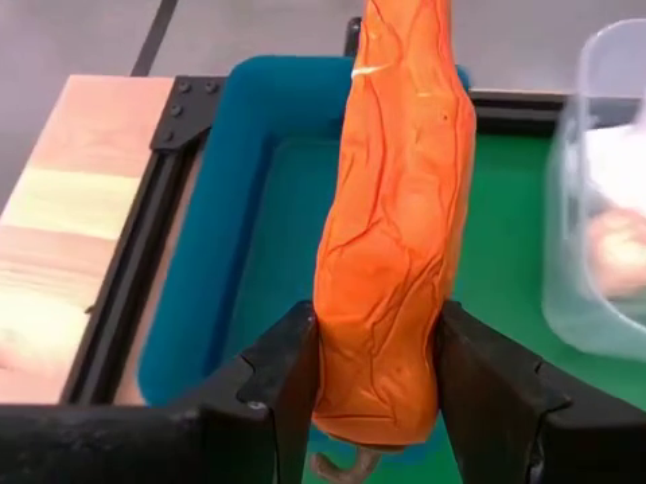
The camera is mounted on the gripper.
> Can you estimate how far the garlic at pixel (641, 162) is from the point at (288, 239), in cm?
18.5 cm
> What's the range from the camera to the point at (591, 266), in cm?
19.8 cm
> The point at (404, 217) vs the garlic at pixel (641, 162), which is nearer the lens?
The point at (404, 217)
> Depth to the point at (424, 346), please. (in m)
0.086 m
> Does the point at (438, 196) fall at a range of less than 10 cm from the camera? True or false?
True
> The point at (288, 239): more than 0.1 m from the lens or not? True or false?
True
